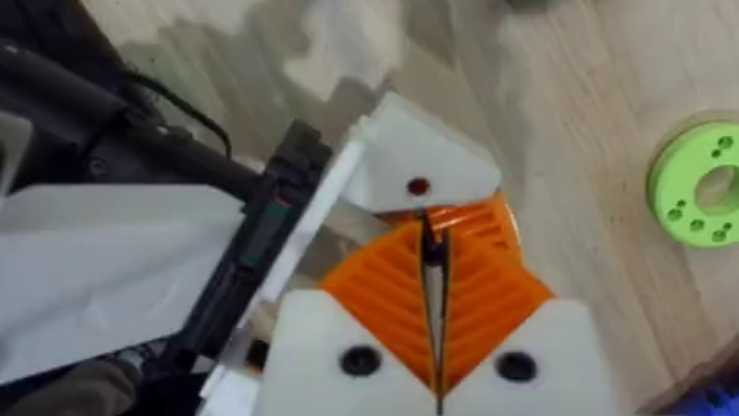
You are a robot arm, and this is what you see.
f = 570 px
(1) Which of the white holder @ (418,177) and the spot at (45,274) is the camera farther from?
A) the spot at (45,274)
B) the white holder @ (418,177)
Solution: B)
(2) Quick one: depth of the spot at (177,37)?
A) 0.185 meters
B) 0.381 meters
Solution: B)
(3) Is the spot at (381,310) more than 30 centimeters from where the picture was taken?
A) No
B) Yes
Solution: A)
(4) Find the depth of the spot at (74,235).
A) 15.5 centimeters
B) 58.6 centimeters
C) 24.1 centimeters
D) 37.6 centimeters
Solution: A)
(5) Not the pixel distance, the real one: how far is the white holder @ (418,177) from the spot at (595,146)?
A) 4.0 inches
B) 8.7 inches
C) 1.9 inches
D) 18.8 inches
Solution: B)
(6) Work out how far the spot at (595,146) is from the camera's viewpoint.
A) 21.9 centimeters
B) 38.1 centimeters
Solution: B)
